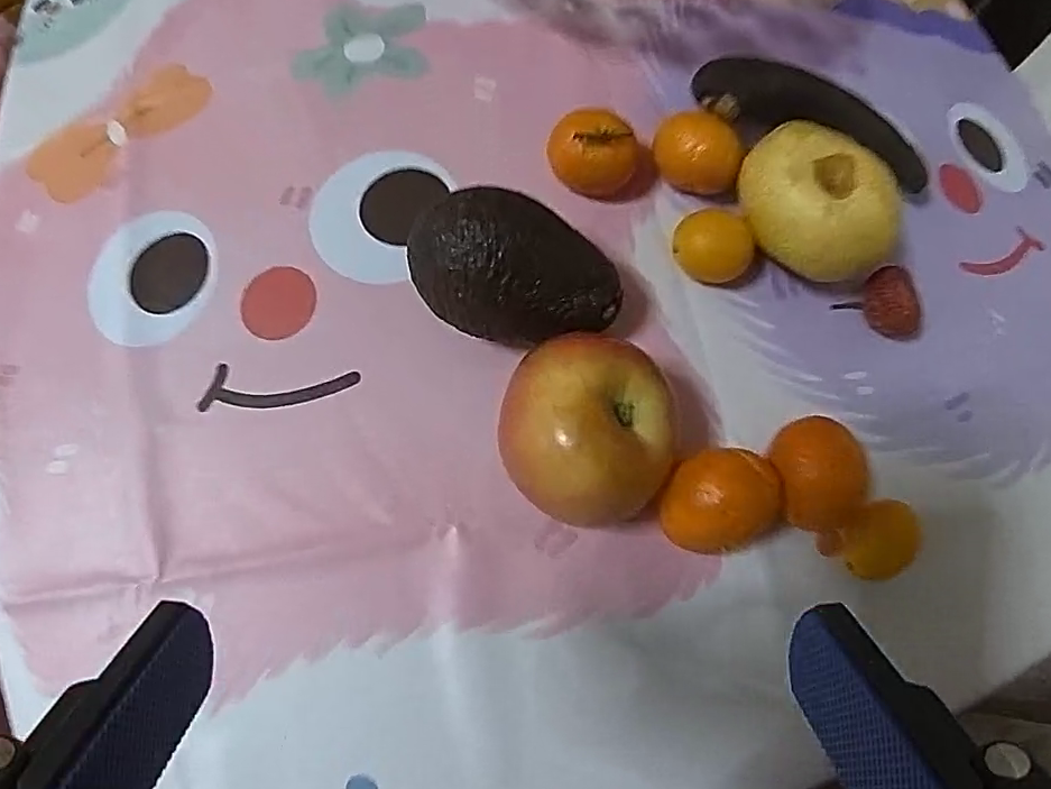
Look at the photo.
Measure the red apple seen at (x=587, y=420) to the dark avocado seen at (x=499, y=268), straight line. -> 6.1cm.
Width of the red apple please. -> 5.9cm.
